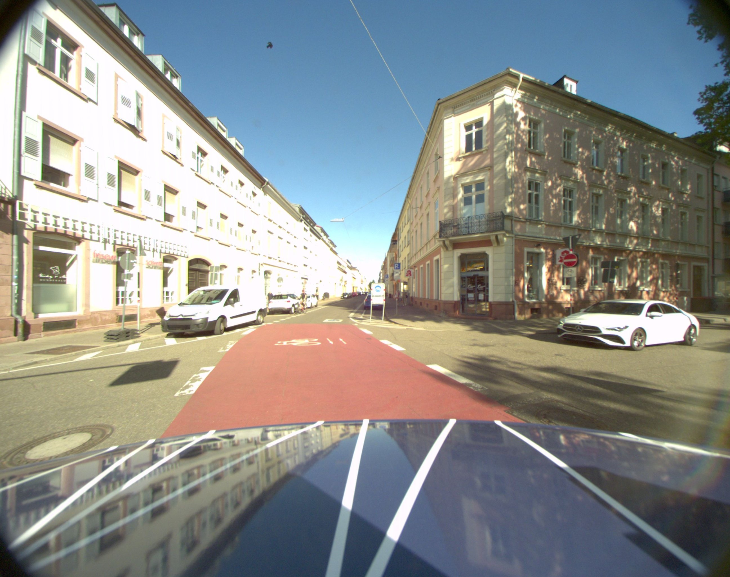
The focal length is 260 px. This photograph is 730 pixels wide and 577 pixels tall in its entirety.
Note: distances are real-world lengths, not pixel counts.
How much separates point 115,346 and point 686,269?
110 feet

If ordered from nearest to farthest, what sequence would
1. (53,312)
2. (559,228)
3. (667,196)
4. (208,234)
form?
(53,312)
(559,228)
(208,234)
(667,196)

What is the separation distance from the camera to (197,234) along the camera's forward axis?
1592cm

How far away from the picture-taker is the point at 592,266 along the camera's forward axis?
15058mm

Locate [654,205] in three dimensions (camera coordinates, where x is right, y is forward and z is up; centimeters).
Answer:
(1959, 1742, 581)

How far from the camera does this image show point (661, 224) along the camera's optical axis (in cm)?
1799

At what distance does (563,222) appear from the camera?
1412cm

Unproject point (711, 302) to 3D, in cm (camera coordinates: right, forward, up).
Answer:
(2599, 1931, -82)

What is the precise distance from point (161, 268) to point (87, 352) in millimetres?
6891

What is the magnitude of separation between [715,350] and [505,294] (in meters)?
6.31

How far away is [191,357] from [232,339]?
8.46 ft

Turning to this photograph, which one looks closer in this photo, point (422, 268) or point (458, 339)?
point (458, 339)

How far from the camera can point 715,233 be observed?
67.7ft

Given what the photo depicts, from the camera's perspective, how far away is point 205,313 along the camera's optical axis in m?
8.91

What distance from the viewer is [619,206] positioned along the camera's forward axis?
16221 mm

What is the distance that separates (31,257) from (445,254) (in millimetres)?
16243

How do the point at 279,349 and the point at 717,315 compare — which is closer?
the point at 279,349

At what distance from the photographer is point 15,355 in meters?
6.87

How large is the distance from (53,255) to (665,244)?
108ft

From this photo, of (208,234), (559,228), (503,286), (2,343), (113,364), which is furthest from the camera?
(208,234)

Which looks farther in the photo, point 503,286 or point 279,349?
point 503,286

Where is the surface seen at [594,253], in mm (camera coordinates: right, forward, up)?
(13480, 15120, 2226)

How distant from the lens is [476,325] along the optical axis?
1220 centimetres
